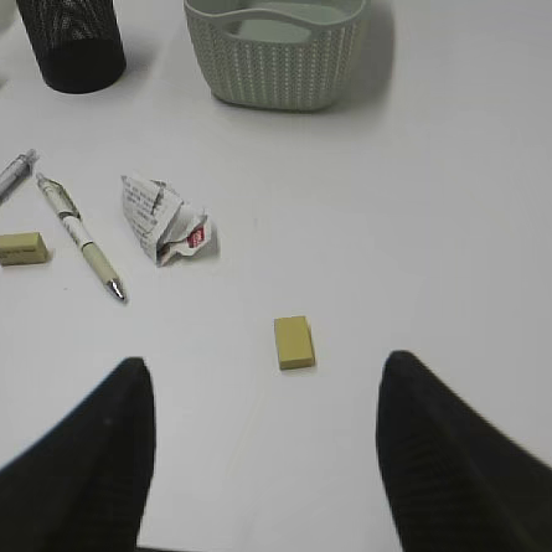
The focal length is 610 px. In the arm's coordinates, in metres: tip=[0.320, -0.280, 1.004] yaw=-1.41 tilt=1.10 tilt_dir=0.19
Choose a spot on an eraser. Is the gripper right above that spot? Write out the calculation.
Eraser: pixel (294, 342)
Where the gripper would land: below the image
Gap right in the image ≈ 0.010 m
Gap up in the image ≈ 0.145 m
Image right, in the arm's axes = (cos(yaw), sin(yaw)) = (cos(-1.41), sin(-1.41)) = (0.160, -0.987)
Image up, in the arm's axes = (-sin(yaw), cos(yaw)) = (0.987, 0.160)
Move = gap right × image right + gap up × image up = 0.010 × (0.160, -0.987) + 0.145 × (0.987, 0.160) = (0.145, 0.013) m
Goal = tip + move = (0.320, -0.280) + (0.145, 0.013) = (0.465, -0.267) m
Distance to move = √(0.145² + 0.013²) = 0.146 m
Lined up (within 0.02 m)? 0.146 ≥ 0.02, so no
